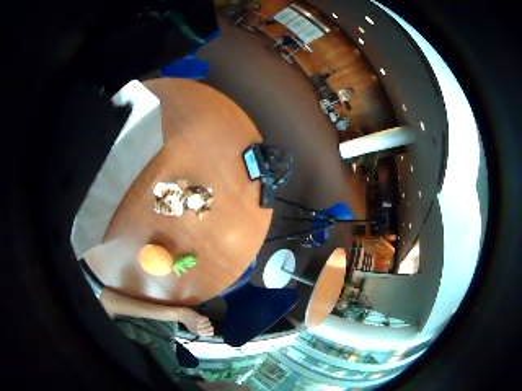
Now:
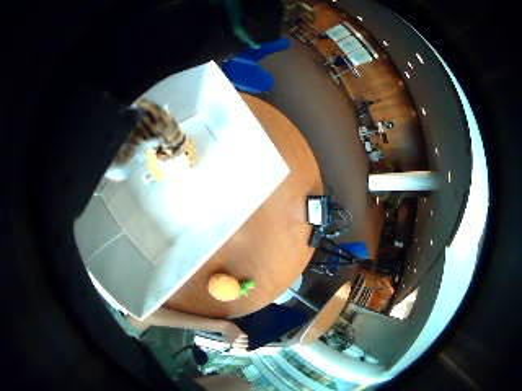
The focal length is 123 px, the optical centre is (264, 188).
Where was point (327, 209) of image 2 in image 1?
[262, 157]
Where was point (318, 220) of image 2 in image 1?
[257, 171]
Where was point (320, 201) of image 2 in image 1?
[252, 149]
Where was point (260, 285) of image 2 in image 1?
[206, 259]
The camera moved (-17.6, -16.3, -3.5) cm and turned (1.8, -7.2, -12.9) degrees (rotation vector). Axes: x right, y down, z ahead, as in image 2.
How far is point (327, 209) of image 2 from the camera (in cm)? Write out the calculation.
Match in image 1: (262, 157)
Lens distortion: small
Corrected for the turn = (262, 157) rotated by (-1.8, 7.2, 12.9) degrees = (284, 163)
Disparity in y = 163 − 209 = -46 px
Pixels from centre = 163 − 188 = -25 px
Depth = (focal length × move down − pixels from centre × move ahead) ÷ disparity = (123 × (-16.3) − (-25) × (-3.5)) ÷ (-46) = (-2004.9 − 87.5) ÷ (-46) = -2092.4 ÷ (-46) = 45.5 cm
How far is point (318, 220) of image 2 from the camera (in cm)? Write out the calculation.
Match in image 1: (257, 171)
Lens distortion: small
Corrected for the turn = (257, 171) rotated by (-1.8, 7.2, 12.9) degrees = (276, 175)
Disparity in y = 175 − 220 = -45 px
Pixels from centre = 175 − 188 = -13 px
Depth = (focal length × move down − pixels from centre × move ahead) ÷ disparity = (123 × (-16.3) − (-13) × (-3.5)) ÷ (-45) = (-2004.9 − 45.5) ÷ (-45) = -2050.4 ÷ (-45) = 45.6 cm
